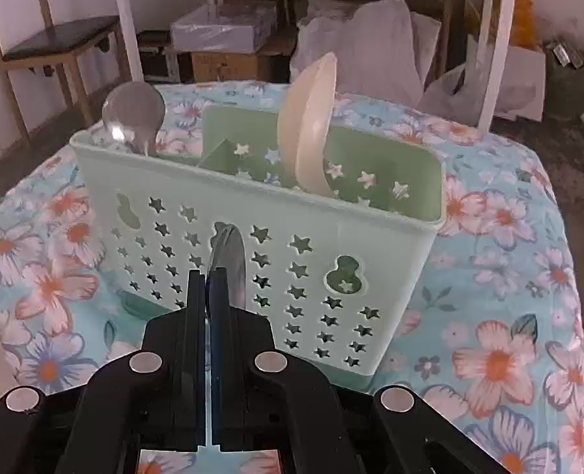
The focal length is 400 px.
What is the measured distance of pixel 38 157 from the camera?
125.1 centimetres

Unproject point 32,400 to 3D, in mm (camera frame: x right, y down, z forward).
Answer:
(-47, 33, 60)

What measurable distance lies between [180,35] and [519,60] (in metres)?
1.315

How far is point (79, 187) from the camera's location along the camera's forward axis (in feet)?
1.136

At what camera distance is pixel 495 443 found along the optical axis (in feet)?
0.649

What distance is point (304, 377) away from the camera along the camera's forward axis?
0.078 metres

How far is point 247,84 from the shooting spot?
0.477m

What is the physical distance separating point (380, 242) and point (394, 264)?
1.3cm

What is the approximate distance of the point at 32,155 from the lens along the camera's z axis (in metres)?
1.265

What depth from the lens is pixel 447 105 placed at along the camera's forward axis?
3.367 ft

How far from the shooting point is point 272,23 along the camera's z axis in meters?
1.256

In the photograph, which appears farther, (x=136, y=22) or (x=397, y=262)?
(x=136, y=22)

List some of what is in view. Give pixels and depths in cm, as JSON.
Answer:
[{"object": "cream rice paddle", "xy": [307, 123], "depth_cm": 14.7}, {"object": "steel ladle", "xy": [133, 114], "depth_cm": 24.1}]

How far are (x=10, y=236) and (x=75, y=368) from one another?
15.0cm

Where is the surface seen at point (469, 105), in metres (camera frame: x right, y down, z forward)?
(0.501, -0.336, 0.982)

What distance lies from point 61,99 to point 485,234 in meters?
1.758

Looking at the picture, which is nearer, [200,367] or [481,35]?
[200,367]

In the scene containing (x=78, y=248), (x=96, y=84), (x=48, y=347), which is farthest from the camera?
(x=96, y=84)
